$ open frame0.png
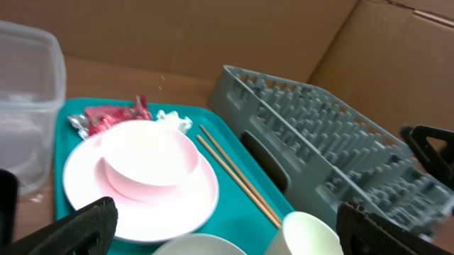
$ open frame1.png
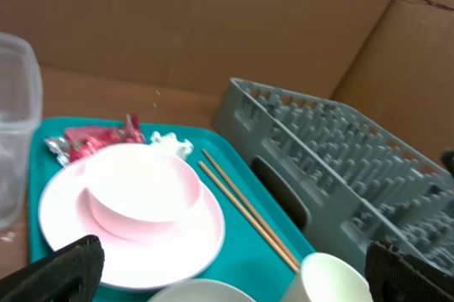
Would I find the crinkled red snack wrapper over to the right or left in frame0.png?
Left

